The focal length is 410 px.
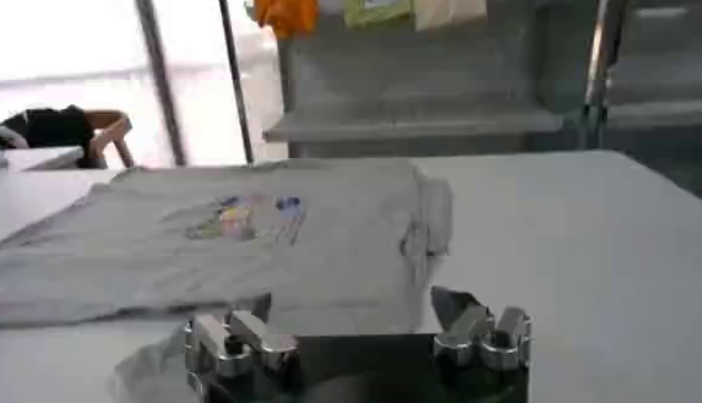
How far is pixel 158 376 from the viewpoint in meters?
0.28

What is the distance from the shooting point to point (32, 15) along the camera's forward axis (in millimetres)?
1947

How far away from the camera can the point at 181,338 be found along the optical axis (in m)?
0.32

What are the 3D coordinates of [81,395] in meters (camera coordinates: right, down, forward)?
(-0.193, 0.138, 0.279)

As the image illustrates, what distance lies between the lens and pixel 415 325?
12.64 inches

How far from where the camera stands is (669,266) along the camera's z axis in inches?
14.59

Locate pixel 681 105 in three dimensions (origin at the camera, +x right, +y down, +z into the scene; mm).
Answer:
(958, -276, 1190)

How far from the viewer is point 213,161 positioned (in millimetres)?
2059

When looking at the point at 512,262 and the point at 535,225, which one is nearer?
the point at 512,262

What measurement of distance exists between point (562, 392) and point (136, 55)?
86.83 inches

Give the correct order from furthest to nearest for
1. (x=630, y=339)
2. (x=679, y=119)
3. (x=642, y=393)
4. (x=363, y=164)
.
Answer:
(x=679, y=119) > (x=363, y=164) > (x=630, y=339) > (x=642, y=393)

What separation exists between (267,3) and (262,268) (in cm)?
98.9

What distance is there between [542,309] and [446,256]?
109 mm

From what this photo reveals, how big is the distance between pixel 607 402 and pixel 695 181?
1616 millimetres

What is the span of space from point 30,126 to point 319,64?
4.337 ft

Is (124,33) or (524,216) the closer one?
(524,216)

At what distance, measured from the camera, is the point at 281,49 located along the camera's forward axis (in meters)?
1.56

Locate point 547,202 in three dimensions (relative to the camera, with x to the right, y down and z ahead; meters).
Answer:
(0.248, 0.002, 0.517)

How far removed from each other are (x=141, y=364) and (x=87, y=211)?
41.2 cm

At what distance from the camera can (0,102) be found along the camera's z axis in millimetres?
2166

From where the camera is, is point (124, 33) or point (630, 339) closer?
point (630, 339)

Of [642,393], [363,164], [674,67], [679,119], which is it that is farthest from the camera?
[674,67]

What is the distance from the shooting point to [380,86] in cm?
157.1
